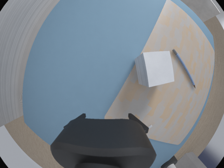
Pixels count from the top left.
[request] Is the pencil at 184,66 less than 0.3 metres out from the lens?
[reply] yes
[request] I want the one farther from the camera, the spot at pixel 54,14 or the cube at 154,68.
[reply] the spot at pixel 54,14
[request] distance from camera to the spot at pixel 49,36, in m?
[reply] around 0.156 metres
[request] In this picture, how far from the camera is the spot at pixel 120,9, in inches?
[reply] around 5.8 inches
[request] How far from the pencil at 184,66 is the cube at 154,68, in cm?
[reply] around 13.1 centimetres
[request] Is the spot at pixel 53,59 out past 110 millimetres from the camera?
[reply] yes
